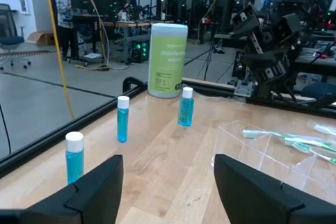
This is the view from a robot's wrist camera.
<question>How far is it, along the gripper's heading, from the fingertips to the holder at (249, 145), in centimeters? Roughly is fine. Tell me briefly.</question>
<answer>Close to 35 cm.</answer>
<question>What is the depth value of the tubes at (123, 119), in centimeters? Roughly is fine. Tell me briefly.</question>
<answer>45 cm from the camera.</answer>
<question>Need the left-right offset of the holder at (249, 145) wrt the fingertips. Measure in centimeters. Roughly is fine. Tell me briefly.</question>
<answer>Probably 21 cm to the right.</answer>
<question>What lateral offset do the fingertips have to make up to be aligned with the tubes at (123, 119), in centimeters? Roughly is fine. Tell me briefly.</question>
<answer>It comes to 6 cm to the left.</answer>
